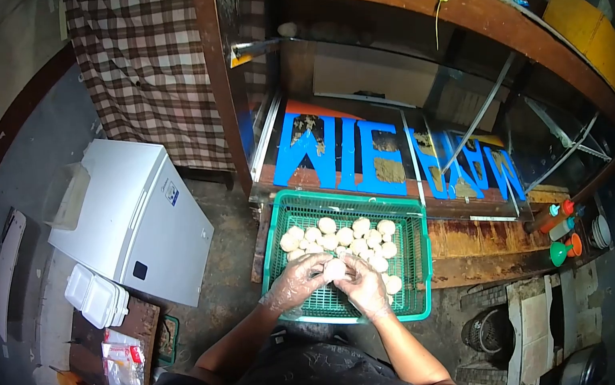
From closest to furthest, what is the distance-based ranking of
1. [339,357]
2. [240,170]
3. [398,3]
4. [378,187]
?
[398,3], [339,357], [240,170], [378,187]

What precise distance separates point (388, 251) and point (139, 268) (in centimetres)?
84.6

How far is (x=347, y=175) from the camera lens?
60.9cm

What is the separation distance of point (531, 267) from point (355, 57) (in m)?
0.982

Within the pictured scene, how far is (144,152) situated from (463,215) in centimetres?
113.8

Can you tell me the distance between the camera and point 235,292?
1.389 meters

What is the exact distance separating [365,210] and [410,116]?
0.412 m

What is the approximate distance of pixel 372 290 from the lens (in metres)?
0.434

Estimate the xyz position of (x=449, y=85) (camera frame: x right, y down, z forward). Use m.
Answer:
(0.466, -0.346, 0.660)

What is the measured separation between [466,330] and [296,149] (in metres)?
1.610

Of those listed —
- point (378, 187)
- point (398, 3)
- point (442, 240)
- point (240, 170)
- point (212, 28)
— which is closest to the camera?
point (398, 3)

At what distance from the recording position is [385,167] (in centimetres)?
62.5

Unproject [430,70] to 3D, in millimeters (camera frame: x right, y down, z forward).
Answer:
(388, -380, 645)

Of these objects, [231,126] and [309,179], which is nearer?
[231,126]

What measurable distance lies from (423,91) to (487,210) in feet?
1.443

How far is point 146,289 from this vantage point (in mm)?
771

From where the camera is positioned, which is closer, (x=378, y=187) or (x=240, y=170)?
(x=240, y=170)

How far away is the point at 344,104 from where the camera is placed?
0.791 meters

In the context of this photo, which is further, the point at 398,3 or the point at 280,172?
the point at 280,172

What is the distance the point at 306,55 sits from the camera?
66.3 centimetres

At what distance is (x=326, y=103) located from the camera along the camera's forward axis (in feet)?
2.601

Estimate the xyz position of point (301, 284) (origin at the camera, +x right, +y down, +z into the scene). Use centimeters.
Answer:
(-1.2, 17.4, 44.8)

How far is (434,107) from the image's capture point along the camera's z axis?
2.395 feet
